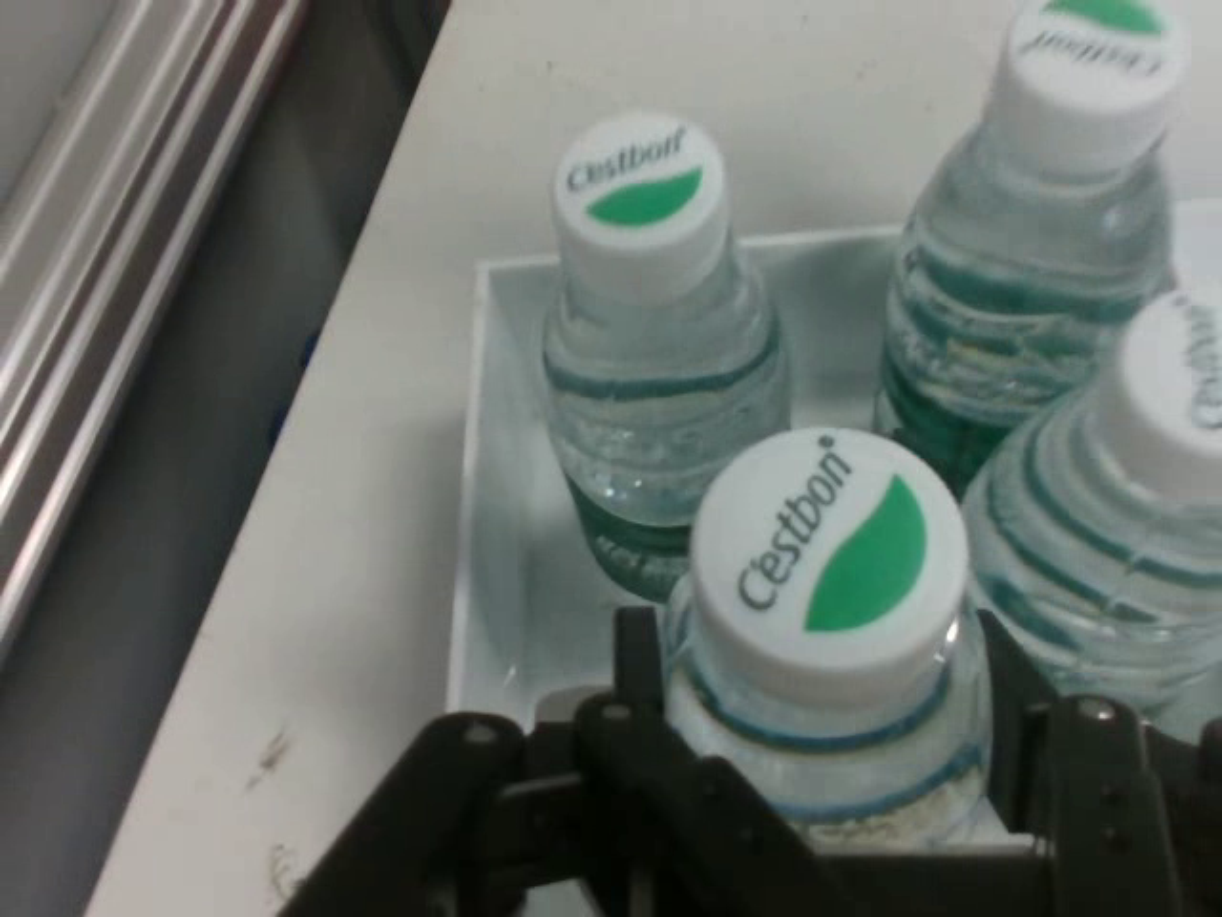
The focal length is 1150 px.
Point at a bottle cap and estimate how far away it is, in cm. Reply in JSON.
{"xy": [638, 190], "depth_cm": 20.7}
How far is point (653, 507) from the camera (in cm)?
27.5
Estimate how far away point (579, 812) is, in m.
0.13
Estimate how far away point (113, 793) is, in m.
0.71
